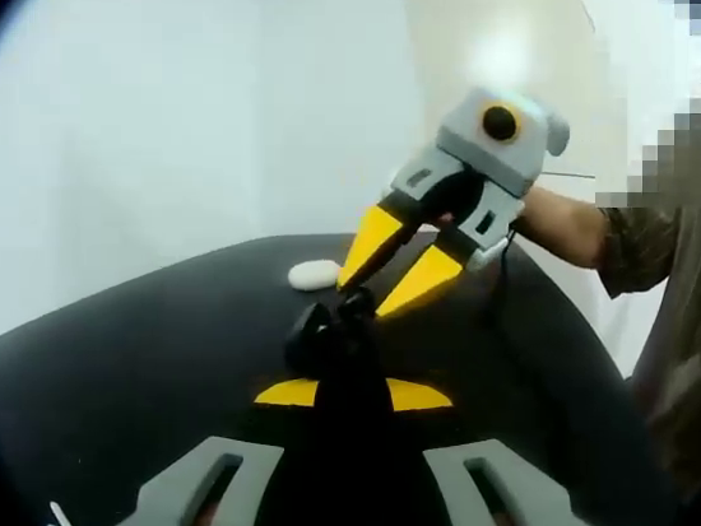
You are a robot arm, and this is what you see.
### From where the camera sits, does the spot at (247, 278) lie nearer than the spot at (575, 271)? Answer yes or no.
yes

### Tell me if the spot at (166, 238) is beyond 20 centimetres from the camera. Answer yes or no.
yes

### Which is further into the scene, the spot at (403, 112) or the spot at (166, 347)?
spot at (403, 112)

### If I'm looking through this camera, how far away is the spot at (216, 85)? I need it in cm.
55.3

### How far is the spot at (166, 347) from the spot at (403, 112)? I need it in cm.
65.5

